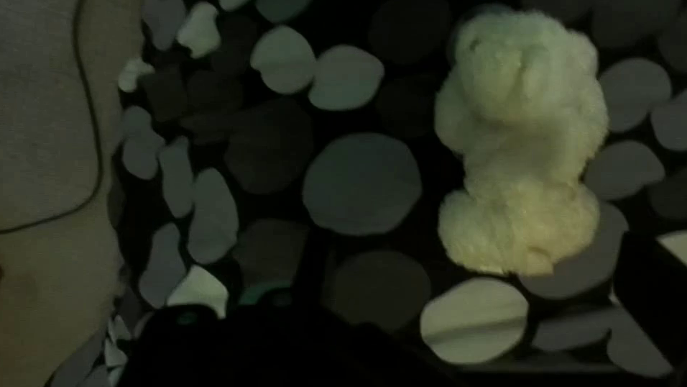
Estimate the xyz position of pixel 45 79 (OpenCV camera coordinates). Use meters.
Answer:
(-0.620, -0.238, 1.141)

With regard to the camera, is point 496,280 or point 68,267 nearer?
point 496,280

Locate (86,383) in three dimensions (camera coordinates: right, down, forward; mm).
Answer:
(-318, 236, 677)

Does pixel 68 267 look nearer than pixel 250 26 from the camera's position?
No

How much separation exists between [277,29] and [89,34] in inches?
34.12

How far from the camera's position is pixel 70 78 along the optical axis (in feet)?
3.731

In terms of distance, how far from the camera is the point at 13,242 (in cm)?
128.3

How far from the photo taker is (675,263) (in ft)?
0.426

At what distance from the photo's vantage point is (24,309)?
135.1cm

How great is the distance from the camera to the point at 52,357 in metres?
1.402

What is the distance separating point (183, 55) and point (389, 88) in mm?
208

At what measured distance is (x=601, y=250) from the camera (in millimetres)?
378

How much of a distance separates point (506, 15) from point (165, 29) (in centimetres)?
31.9

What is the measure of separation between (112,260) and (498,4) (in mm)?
1196

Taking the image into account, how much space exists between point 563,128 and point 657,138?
3.83 inches

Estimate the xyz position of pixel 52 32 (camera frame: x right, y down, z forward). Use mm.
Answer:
(-588, -326, 1105)

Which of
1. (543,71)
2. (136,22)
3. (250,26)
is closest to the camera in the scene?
(543,71)

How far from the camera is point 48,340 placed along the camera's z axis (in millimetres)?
1384

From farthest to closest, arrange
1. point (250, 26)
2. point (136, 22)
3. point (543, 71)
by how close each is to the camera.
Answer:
1. point (136, 22)
2. point (250, 26)
3. point (543, 71)

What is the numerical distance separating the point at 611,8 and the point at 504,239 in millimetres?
162

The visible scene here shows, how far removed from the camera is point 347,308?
0.412 meters

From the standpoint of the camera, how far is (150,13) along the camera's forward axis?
0.522 m

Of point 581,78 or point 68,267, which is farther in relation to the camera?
point 68,267
